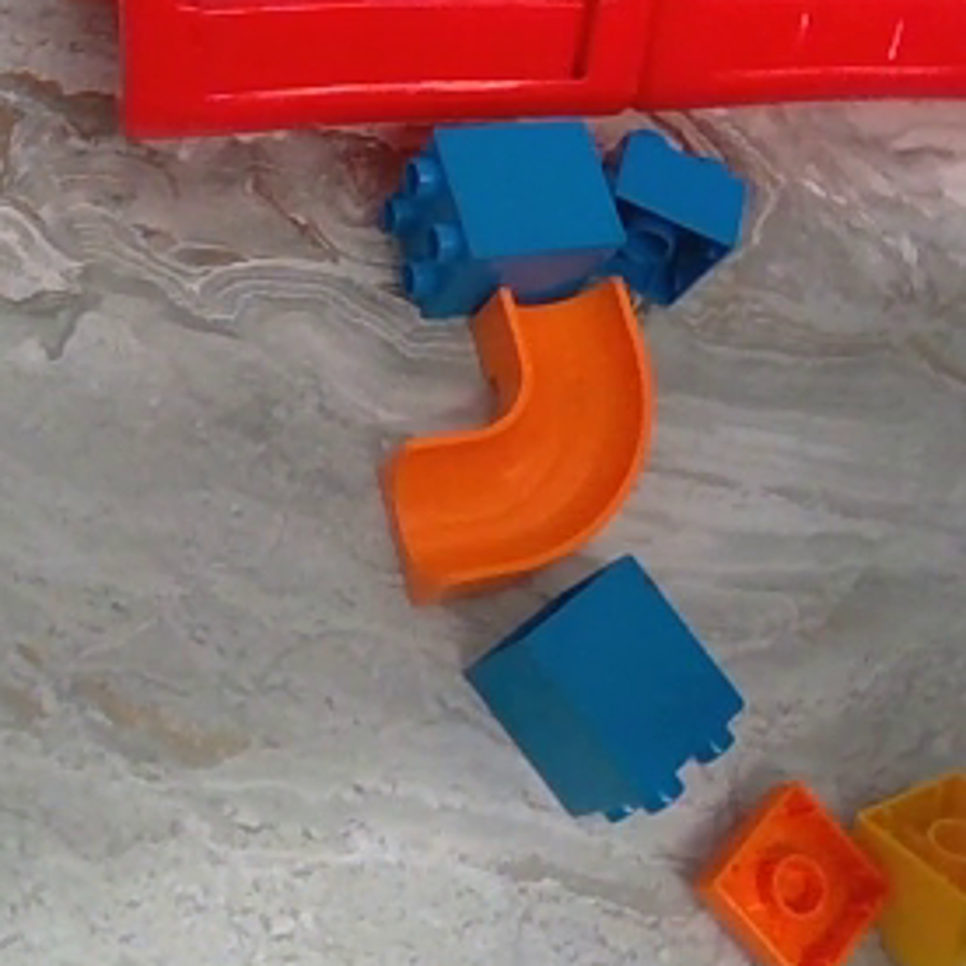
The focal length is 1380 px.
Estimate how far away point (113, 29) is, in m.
0.316
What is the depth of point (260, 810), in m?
0.267
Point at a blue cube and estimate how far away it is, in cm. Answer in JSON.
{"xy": [498, 208], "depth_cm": 29.4}
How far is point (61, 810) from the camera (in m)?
0.255
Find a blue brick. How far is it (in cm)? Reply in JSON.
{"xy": [607, 691], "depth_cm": 26.6}
